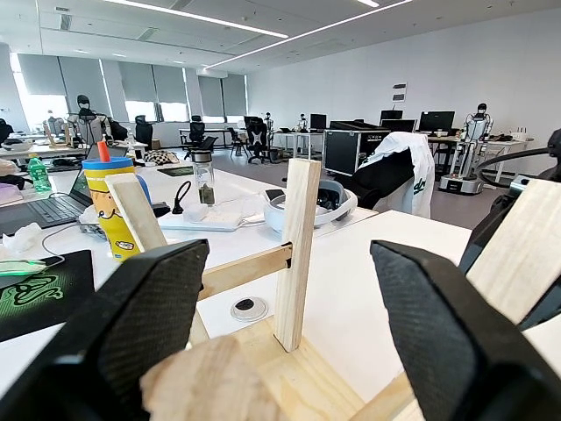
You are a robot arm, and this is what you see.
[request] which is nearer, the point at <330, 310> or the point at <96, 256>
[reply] the point at <330, 310>
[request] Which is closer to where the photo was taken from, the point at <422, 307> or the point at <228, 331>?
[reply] the point at <422, 307>
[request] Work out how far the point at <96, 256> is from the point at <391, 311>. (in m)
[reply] 0.684 m
